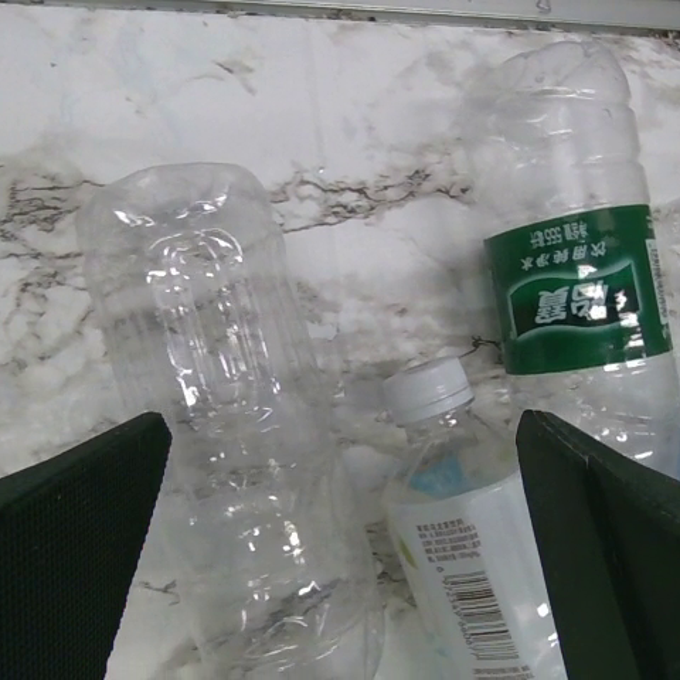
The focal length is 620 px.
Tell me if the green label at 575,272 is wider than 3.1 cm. Yes
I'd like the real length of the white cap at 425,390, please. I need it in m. ~0.030 m
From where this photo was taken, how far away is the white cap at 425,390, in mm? ~214 mm
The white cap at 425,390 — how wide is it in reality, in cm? ~1.8 cm
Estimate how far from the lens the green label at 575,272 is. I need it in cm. ~21.7 cm
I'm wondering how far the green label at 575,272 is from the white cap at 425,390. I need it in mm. ~67 mm
